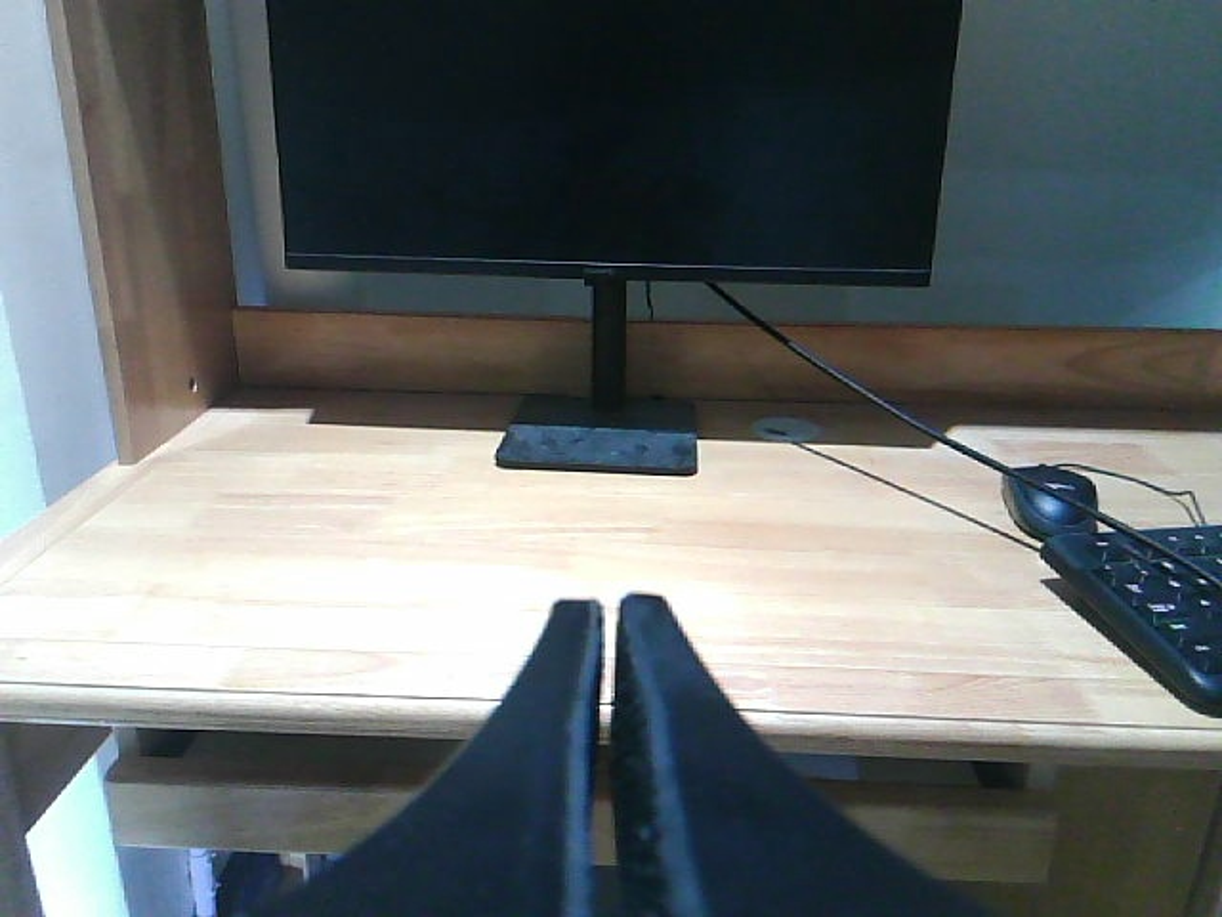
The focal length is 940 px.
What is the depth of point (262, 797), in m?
0.546
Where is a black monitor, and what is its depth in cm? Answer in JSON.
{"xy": [611, 136], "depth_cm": 75.3}
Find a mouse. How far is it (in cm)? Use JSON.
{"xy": [1047, 503], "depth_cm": 68.8}
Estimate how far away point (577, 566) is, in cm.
66.4
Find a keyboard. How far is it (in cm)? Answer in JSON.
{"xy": [1158, 602], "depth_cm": 54.8}
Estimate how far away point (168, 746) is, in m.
0.548
